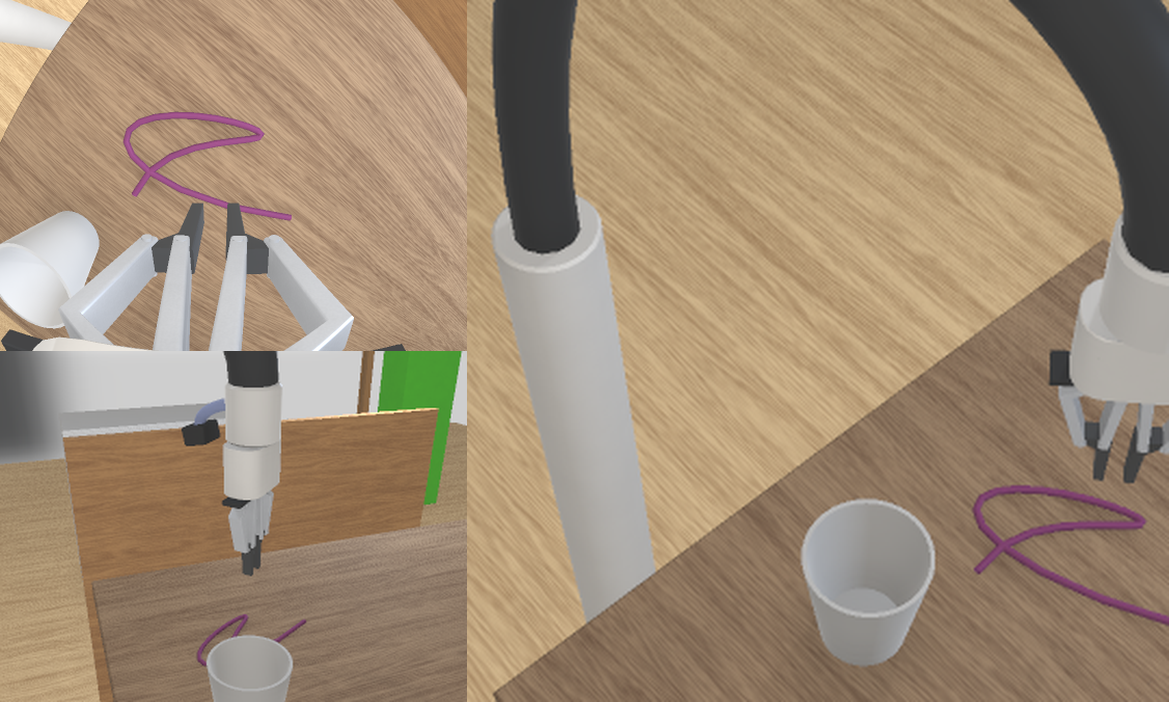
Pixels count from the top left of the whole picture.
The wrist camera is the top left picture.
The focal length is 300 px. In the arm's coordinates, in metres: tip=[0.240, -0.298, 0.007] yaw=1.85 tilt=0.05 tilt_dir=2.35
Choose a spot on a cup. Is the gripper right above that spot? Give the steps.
Cup: at (32, 278)
Where the gripper would land: (217, 165)
Error right in the image ≈ -0.181 m
Error up in the image ≈ -0.098 m
Image right, in the arm's axes = (cos(yaw), sin(yaw)) = (cos(1.85), sin(1.85)) = (-0.276, 0.961)
Image up, in the arm's axes = (-sin(yaw), cos(yaw)) = (-0.961, -0.276)
Move = error right × image right + error up × image up = -0.181 × (-0.276, 0.961) + (-0.098) × (-0.961, -0.276) = (0.144, -0.147) m
Goal = tip + move = (0.240, -0.298) + (0.144, -0.147) = (0.384, -0.445) m
Length of the move = √(0.144² + (-0.147)²) = 0.206 m
Lined up (within 0.02 m)? 0.206 ≥ 0.02, so no
